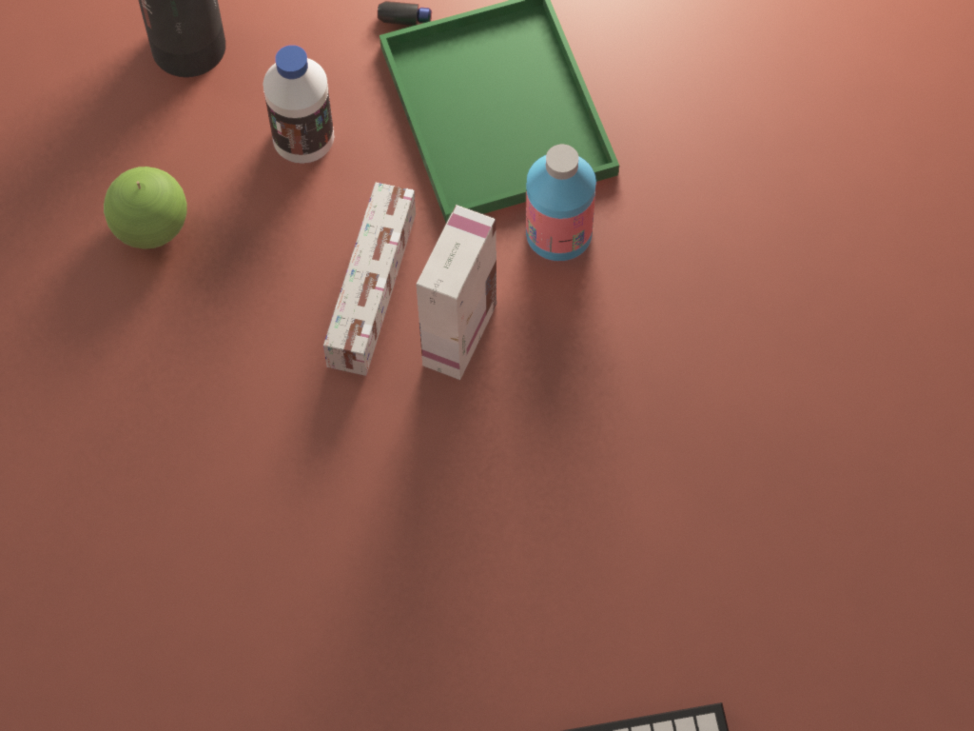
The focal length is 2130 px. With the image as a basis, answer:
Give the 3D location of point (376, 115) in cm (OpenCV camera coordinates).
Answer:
(-11.1, -24.9, 213.0)

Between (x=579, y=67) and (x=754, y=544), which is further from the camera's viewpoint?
(x=579, y=67)

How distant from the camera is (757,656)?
187.1 centimetres

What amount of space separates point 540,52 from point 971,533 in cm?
64.9

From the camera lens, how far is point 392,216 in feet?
6.641

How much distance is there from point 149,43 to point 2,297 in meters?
0.303

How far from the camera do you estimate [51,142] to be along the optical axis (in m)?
2.119

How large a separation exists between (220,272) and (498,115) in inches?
12.64

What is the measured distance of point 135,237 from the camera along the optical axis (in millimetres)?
2016

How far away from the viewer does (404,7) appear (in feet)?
7.092

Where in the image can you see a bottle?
(299,107)

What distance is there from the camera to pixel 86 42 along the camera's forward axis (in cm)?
217.3

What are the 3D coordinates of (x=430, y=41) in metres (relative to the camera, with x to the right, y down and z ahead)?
(-0.058, -0.329, 2.166)

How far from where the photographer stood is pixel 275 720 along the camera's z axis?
1849 millimetres

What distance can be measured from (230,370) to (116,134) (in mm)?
293

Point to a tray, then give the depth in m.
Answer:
(494,101), 2.132 m

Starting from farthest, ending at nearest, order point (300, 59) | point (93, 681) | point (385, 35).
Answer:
1. point (385, 35)
2. point (300, 59)
3. point (93, 681)

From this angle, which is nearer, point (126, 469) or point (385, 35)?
point (126, 469)

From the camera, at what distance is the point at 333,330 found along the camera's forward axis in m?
1.970
